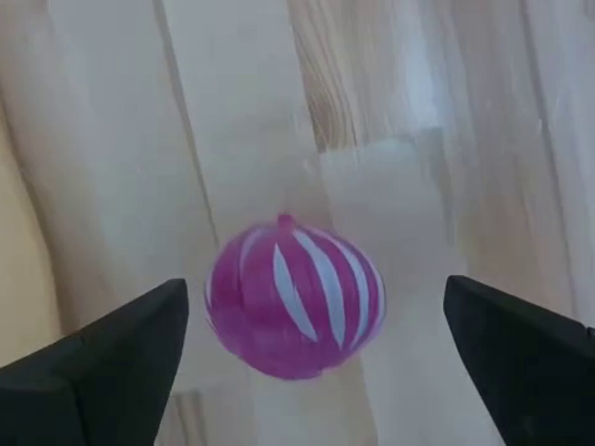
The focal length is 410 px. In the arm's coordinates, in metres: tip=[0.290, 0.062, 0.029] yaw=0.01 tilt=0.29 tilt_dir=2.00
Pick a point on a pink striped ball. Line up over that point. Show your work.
Pink striped ball: at (295, 299)
Spot straight below the gripper: (319, 291)
Offset right in the image: about -0.006 m
Offset up in the image: about -0.001 m
Image right, in the arm's axes = (cos(yaw), sin(yaw)) = (cos(0.01), sin(0.01)) = (1.000, 0.010)
Image up, in the arm's axes = (-sin(yaw), cos(yaw)) = (-0.010, 1.000)
Move = offset right * image right + offset up * image up = -0.006 * (1.000, 0.010) + (-0.001) * (-0.010, 1.000) = (-0.006, -0.001) m
New position = tip + move = (0.290, 0.062) + (-0.006, -0.001) = (0.284, 0.061) m
Length of the move = sqrt((-0.006)^2 + (-0.001)^2) = 0.006 m
Lined up before the move (within 0.02 m)? 0.006 < 0.02, so yes
